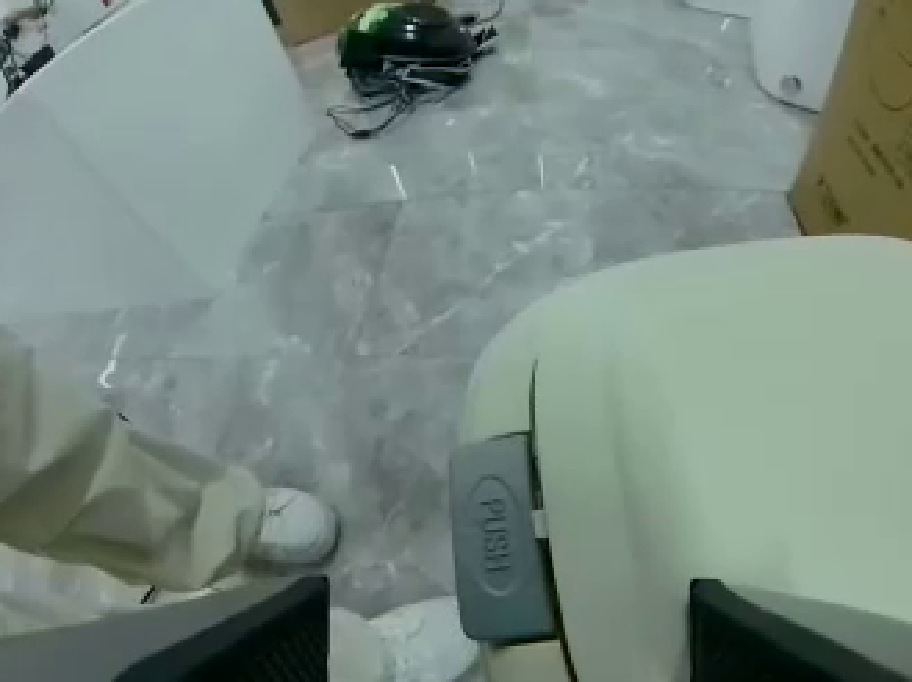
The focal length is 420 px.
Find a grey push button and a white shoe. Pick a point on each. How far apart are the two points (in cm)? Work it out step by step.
Grey push button: at (494, 539), depth ≈ 12.1 cm
White shoe: at (289, 528), depth ≈ 48.6 cm
Gap across the image ≈ 30.1 cm
Depth gap = 48.6 - 12.1 = 36.5 cm
Distance = √(gap across the image² + depth gap²) = √(30.1² + 36.5²) = 47.3 cm
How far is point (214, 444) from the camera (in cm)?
63.2
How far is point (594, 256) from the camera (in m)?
0.698
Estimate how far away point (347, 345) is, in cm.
68.6
